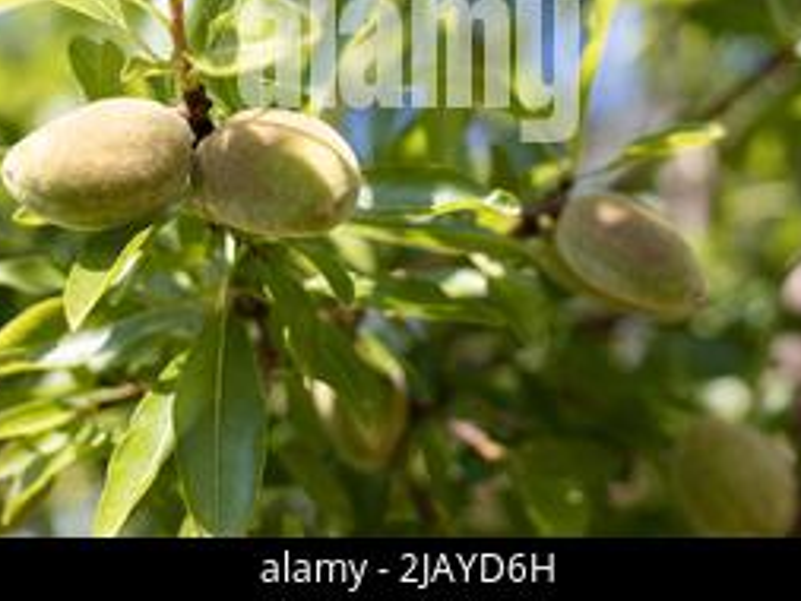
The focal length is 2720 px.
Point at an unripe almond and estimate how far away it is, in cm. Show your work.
Pixel: (102, 162)
Endpoints: (4, 185), (191, 143)
Size in the image = sqrt((191 - 4)^2 + (185 - 143)^2) = 192 px
Physical size ≈ 3.7 cm
Depth = focal length * physical size / size in the image = 2720 * 3.7 / 192 = 52.4 cm
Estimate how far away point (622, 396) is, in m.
0.72
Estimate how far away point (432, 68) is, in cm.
63.6
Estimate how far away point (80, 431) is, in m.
0.62
